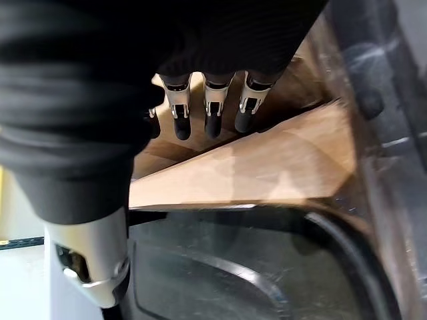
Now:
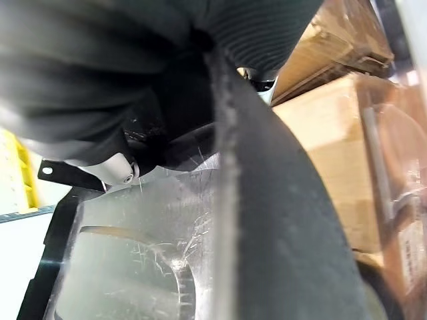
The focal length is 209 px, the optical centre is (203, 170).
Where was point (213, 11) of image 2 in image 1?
moved
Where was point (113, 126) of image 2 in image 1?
on the gripper
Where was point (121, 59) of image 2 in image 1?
on the gripper
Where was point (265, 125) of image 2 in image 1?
moved
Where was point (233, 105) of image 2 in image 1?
moved
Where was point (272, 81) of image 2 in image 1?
on the gripper
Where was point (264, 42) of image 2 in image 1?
on the gripper
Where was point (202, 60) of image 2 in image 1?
moved
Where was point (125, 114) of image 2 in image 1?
on the gripper
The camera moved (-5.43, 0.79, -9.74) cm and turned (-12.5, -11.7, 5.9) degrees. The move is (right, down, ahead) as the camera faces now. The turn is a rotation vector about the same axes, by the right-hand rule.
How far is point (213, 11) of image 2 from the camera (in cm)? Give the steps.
Match in image 1: it moved, so can't triangulate
Depth by eye ≈ 5.4 cm
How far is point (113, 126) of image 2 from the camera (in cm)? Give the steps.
Match in image 1: it moves with the camera, so can't triangulate
Depth by eye ≈ 7.5 cm
